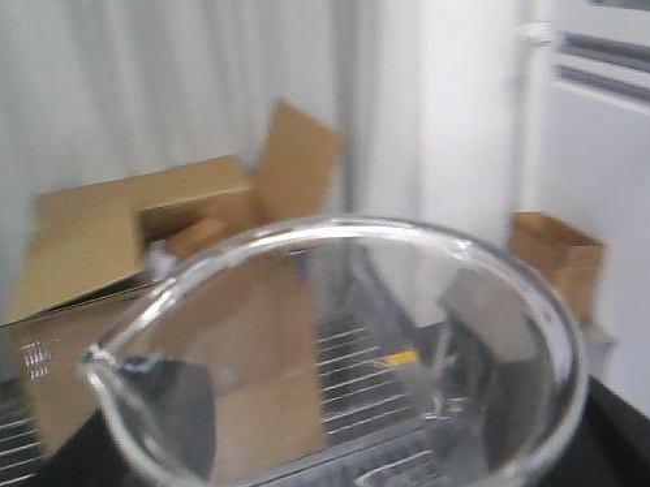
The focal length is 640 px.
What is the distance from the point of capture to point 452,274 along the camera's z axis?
11.3 cm

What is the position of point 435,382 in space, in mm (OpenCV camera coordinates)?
(21, 26, 120)

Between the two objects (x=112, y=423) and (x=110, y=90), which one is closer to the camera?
(x=112, y=423)

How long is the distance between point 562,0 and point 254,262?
4.672 feet

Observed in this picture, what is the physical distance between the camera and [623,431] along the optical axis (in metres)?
0.08

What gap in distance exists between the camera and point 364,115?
169.5cm

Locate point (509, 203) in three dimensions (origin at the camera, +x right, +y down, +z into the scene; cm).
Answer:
(52.1, -11.2, 179.2)

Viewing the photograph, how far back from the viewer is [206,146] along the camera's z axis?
170.6 centimetres

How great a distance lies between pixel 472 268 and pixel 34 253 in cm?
130.1

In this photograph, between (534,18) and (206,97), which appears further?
(206,97)

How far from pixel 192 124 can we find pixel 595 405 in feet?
5.45

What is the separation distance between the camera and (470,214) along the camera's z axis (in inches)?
70.39

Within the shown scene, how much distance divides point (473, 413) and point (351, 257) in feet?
0.12

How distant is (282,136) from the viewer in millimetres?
1452

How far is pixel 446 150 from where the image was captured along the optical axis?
1.69 m

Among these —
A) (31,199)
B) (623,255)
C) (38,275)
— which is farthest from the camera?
(31,199)

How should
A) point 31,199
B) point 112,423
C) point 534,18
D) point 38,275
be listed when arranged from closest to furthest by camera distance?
point 112,423, point 38,275, point 534,18, point 31,199

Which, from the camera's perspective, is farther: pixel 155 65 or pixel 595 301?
pixel 155 65

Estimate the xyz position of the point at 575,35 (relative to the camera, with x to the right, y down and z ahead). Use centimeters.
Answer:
(52.1, -43.4, 132.5)

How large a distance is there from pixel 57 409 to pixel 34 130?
0.74m

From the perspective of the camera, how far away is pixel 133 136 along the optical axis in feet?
5.39

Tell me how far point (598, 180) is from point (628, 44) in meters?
0.29

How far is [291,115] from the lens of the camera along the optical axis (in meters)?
1.41
